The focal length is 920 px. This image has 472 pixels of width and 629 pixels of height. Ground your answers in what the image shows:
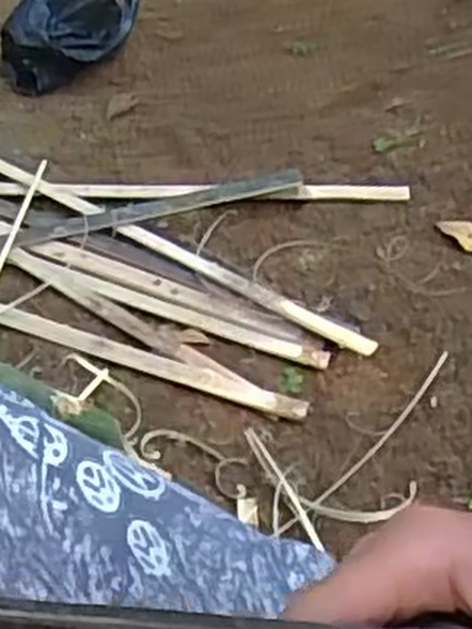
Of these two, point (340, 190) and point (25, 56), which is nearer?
point (340, 190)

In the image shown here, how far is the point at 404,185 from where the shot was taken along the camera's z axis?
1.196m

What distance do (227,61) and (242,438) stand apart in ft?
2.388

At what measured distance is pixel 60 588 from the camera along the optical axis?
372mm

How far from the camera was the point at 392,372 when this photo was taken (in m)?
1.008

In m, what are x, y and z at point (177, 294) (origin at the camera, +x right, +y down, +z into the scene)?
(-0.069, -0.023, 1.063)

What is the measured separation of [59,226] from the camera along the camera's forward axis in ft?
3.692

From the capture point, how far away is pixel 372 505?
0.897m

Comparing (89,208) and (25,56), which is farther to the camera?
(25,56)

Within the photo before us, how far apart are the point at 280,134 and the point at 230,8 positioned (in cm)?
37.1

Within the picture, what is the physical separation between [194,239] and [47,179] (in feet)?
0.712

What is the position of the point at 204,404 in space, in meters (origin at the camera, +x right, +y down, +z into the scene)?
(-0.034, 0.094, 0.970)

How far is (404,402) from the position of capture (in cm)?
98.2

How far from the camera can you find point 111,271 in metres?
1.084

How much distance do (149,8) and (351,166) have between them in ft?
1.789

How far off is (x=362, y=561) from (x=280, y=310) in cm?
76.8

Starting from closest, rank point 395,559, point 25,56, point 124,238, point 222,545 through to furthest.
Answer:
point 395,559 < point 222,545 < point 124,238 < point 25,56

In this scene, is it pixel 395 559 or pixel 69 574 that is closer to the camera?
pixel 395 559

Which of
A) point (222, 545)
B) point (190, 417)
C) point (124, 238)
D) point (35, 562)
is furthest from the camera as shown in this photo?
point (124, 238)

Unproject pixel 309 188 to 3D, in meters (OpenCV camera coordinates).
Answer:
(0.090, -0.159, 1.171)

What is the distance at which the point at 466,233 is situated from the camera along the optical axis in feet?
3.730

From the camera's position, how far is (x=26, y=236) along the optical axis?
1112 mm

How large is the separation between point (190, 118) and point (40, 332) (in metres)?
0.459
